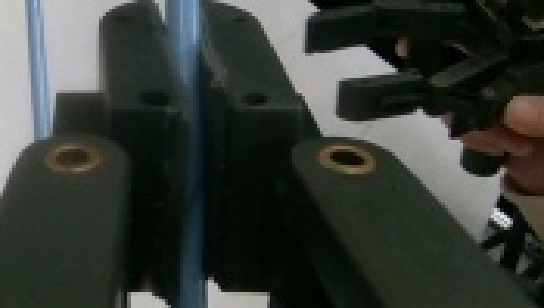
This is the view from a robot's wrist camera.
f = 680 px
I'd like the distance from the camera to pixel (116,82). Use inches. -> The depth is 3.6 inches.
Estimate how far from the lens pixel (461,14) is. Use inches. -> Its depth is about 15.8 inches.
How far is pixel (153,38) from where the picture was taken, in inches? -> That's 4.1 inches.
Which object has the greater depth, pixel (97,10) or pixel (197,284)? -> Pixel (97,10).
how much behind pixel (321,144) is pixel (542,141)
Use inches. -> It's 13.4 inches farther away.
